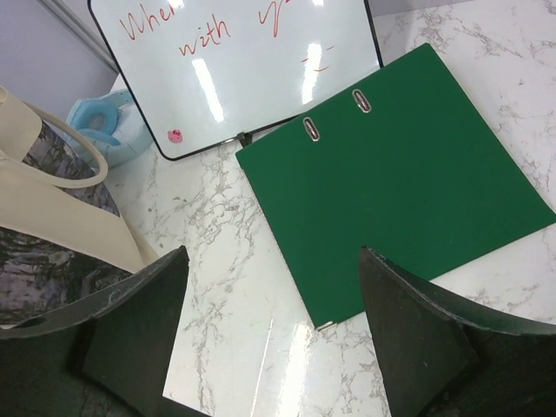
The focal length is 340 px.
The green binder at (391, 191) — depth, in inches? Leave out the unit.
17.4

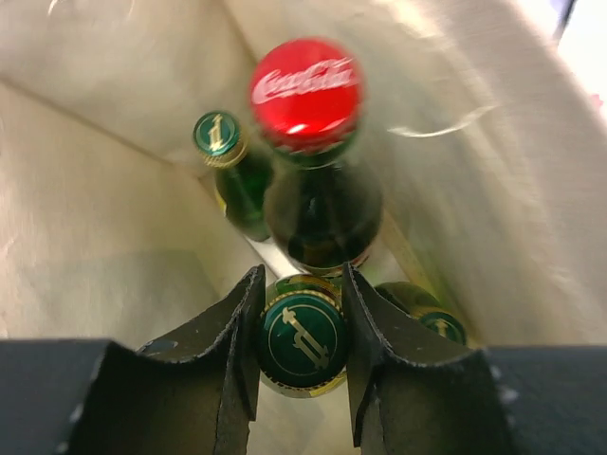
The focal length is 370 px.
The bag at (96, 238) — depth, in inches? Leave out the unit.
7.4

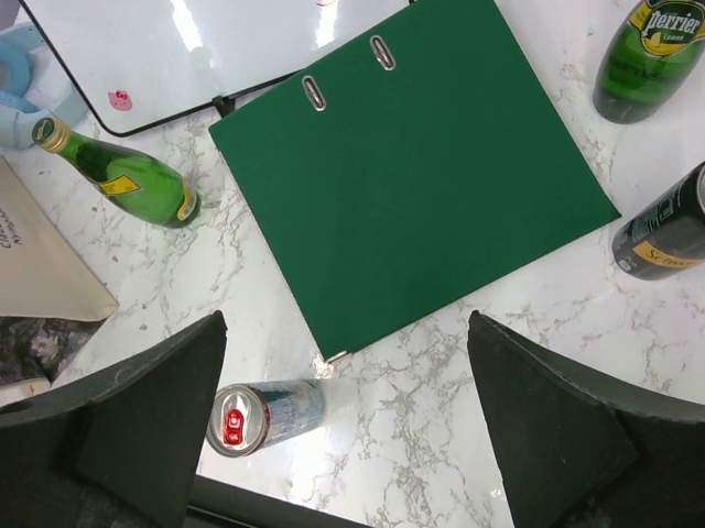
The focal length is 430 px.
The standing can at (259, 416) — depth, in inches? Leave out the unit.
12.2

